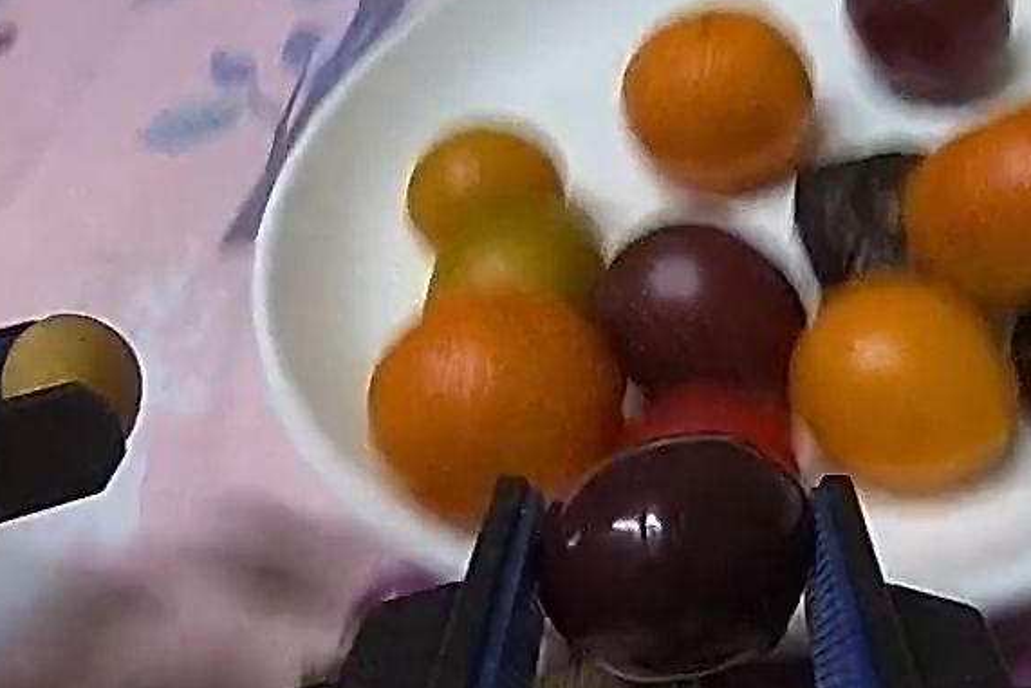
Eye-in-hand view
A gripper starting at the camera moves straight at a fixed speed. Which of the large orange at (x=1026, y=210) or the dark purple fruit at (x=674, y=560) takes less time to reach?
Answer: the dark purple fruit
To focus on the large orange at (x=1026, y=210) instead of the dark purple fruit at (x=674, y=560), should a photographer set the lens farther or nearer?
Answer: farther
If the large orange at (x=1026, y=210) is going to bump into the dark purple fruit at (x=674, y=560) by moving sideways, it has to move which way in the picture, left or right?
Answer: left
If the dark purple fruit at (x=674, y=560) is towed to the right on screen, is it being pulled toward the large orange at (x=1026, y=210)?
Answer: yes
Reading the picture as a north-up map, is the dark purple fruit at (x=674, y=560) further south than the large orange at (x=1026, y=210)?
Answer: yes
